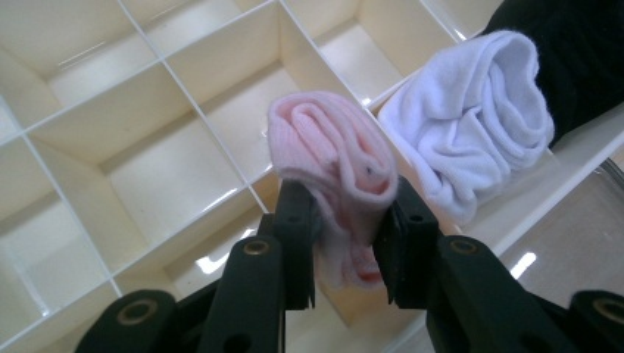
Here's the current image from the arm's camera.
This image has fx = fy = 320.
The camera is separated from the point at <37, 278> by 148 mm.
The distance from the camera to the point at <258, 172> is 170 mm.
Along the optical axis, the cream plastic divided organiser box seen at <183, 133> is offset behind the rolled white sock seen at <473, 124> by 47 mm.
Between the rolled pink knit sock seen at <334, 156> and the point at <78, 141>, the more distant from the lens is the point at <78, 141>.
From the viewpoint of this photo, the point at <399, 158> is 133 mm away.
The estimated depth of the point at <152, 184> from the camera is 162 mm.
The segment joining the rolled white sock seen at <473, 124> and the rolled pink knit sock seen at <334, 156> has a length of 67 mm.
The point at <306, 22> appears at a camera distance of 171 mm.
